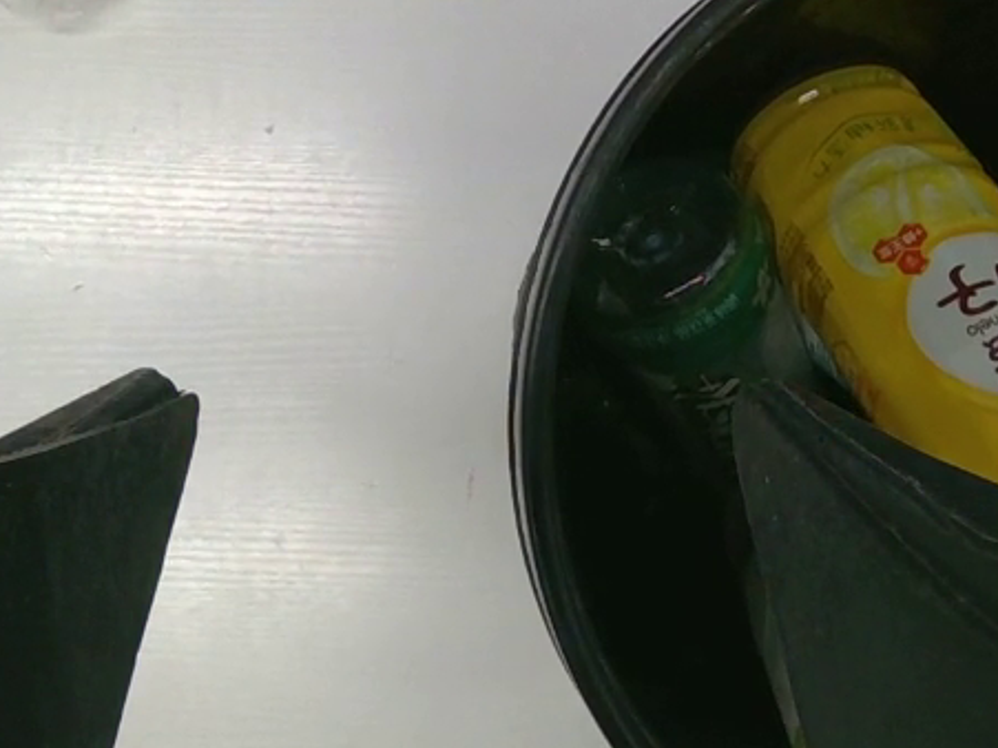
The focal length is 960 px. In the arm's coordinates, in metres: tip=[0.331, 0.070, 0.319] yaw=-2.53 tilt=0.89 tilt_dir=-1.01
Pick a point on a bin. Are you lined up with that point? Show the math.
Bin: at (541, 339)
Going straight down, the gripper lands at: (423, 315)
Offset right in the image ~ 0.019 m
Offset up in the image ~ 0.004 m
Image right, in the arm's axes = (cos(yaw), sin(yaw)) = (cos(-2.53), sin(-2.53)) = (-0.819, -0.574)
Image up, in the arm's axes = (-sin(yaw), cos(yaw)) = (0.574, -0.819)
Move = offset right * image right + offset up * image up = 0.019 * (-0.819, -0.574) + 0.004 * (0.574, -0.819) = (-0.013, -0.014) m
Target = tip + move = (0.331, 0.070) + (-0.013, -0.014) = (0.318, 0.056) m
Length of the move = sqrt((-0.013)**2 + (-0.014)**2) = 0.019 m
Lined up (within 0.02 m)? 0.019 < 0.02, so yes
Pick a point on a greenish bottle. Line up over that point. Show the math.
Greenish bottle: at (684, 273)
Going straight down, the gripper lands at: (423, 315)
Offset right in the image ~ 0.075 m
Offset up in the image ~ 0.020 m
Image right, in the arm's axes = (cos(yaw), sin(yaw)) = (cos(-2.53), sin(-2.53)) = (-0.819, -0.574)
Image up, in the arm's axes = (-sin(yaw), cos(yaw)) = (0.574, -0.819)
Move = offset right * image right + offset up * image up = 0.075 * (-0.819, -0.574) + 0.020 * (0.574, -0.819) = (-0.050, -0.059) m
Target = tip + move = (0.331, 0.070) + (-0.050, -0.059) = (0.281, 0.011) m
Length of the move = sqrt((-0.050)**2 + (-0.059)**2) = 0.077 m
Lined up before moving (within 0.02 m)? 0.077 >= 0.02, so no
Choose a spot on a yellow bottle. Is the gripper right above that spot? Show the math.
Yellow bottle: at (961, 306)
Going straight down, the gripper lands at: (423, 315)
Offset right in the image ~ 0.133 m
Offset up in the image ~ 0.010 m
Image right, in the arm's axes = (cos(yaw), sin(yaw)) = (cos(-2.53), sin(-2.53)) = (-0.819, -0.574)
Image up, in the arm's axes = (-sin(yaw), cos(yaw)) = (0.574, -0.819)
Move = offset right * image right + offset up * image up = 0.133 * (-0.819, -0.574) + 0.010 * (0.574, -0.819) = (-0.103, -0.085) m
Target = tip + move = (0.331, 0.070) + (-0.103, -0.085) = (0.228, -0.015) m
Length of the move = sqrt((-0.103)**2 + (-0.085)**2) = 0.134 m
Lined up (within 0.02 m)? 0.134 >= 0.02, so no
